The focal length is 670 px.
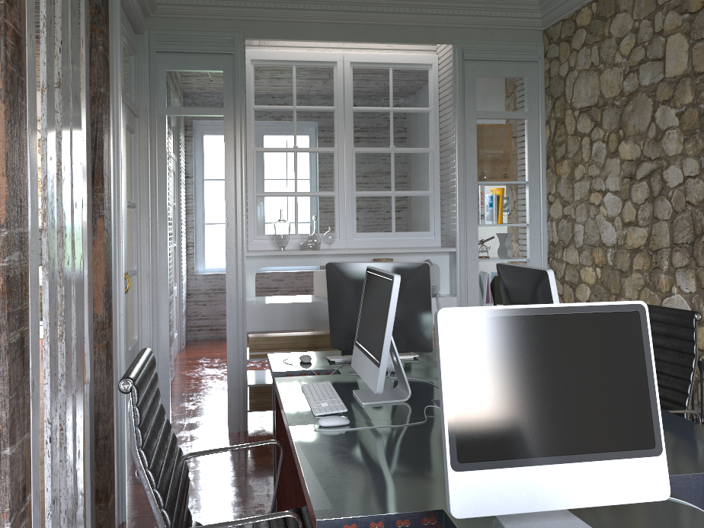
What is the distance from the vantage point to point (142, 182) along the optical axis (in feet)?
14.0

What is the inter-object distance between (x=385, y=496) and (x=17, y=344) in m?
0.98

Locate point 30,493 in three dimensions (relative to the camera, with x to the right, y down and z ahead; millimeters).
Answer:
(-846, 603, 1807)

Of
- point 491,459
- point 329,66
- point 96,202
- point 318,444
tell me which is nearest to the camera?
point 491,459

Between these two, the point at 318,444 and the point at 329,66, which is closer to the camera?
the point at 318,444

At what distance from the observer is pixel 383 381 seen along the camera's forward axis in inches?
92.5

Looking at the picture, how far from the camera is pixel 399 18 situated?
4586mm

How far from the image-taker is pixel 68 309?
239 cm

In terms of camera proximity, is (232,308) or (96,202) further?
(232,308)

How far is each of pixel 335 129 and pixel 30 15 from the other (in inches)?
125

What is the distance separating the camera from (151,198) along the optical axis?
4.41 meters

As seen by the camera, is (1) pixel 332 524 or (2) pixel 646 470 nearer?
(2) pixel 646 470

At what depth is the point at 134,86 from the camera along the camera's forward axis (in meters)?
4.12

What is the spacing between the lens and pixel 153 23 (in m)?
4.37

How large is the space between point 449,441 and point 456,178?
11.7 feet

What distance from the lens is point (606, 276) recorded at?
13.8ft

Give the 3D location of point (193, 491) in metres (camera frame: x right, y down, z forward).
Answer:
(-0.84, 1.19, 3.62)

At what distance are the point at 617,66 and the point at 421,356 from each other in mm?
2128

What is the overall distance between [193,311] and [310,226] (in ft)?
13.0

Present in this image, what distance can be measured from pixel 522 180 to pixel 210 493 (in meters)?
3.23

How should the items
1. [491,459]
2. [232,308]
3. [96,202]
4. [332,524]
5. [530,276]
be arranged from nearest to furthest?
[491,459] < [332,524] < [530,276] < [96,202] < [232,308]

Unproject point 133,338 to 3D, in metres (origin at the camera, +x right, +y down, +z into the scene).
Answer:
(-1.34, 0.46, 4.15)

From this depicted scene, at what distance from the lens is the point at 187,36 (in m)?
4.39
